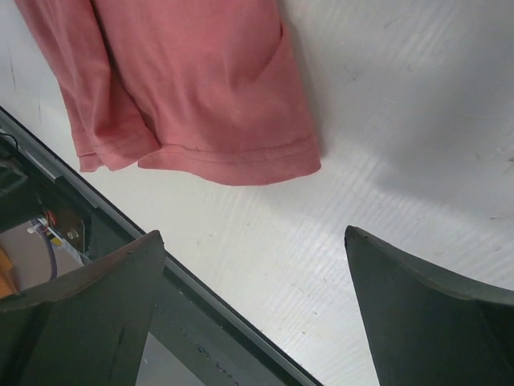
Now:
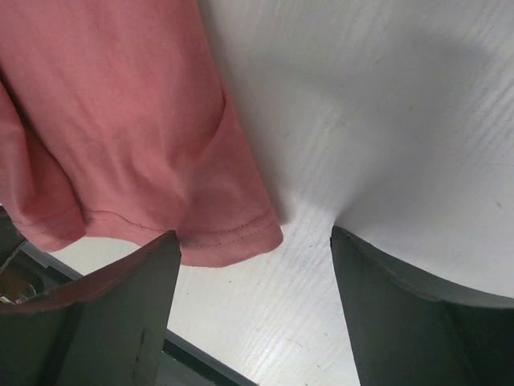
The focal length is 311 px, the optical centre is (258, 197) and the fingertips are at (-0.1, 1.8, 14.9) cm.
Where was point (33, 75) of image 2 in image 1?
[127, 21]
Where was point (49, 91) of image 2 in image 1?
[136, 35]
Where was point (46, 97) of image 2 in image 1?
[134, 41]
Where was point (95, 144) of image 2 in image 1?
[167, 82]
